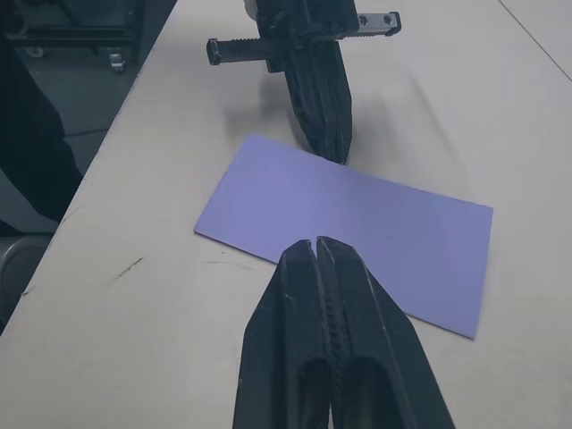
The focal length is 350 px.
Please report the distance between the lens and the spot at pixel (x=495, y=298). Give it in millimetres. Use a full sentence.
Along the camera's viewing axis, the spot at pixel (x=495, y=298) is 167 mm out.
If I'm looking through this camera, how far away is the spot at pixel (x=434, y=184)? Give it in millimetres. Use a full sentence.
The camera sees the spot at pixel (x=434, y=184) at a depth of 208 mm.
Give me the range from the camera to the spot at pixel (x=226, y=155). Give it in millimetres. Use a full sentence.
The distance from the camera to the spot at pixel (x=226, y=155) comes out to 210 mm.
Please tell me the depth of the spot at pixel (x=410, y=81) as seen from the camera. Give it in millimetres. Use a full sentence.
The distance between the lens and the spot at pixel (x=410, y=81) is 272 mm.
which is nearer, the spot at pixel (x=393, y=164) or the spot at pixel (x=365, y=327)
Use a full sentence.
In this photo, of the spot at pixel (x=393, y=164) and the spot at pixel (x=365, y=327), the one closer to the camera is the spot at pixel (x=365, y=327).
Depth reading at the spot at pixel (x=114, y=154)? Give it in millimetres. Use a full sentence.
The z-distance from the camera to the spot at pixel (x=114, y=154) is 207 mm.
